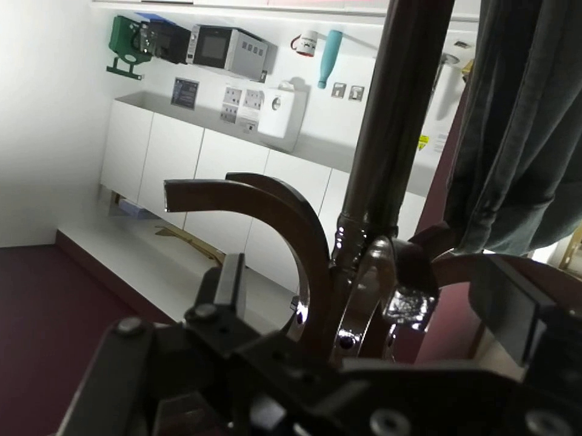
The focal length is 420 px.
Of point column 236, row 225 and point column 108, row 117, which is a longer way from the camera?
Point column 108, row 117
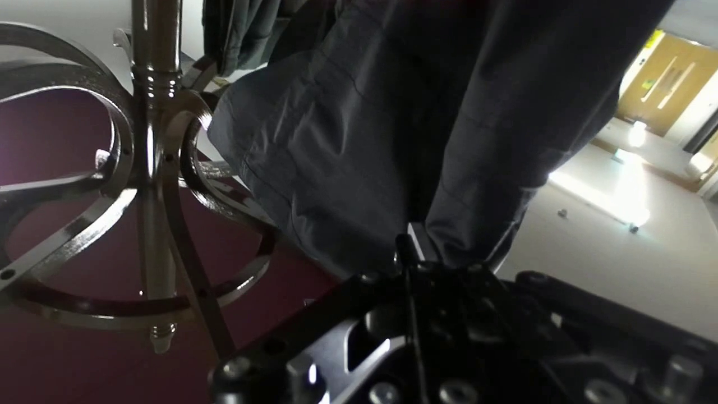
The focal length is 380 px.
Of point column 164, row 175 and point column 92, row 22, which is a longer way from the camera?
Point column 92, row 22
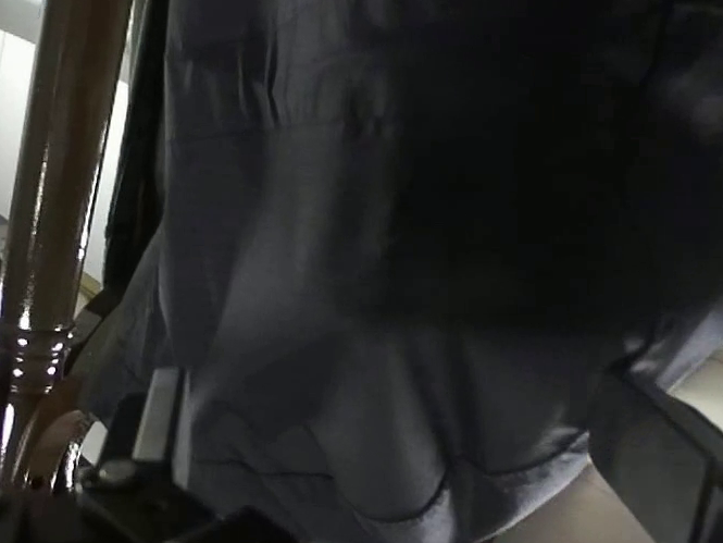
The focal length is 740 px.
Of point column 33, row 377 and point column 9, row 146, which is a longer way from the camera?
Point column 9, row 146
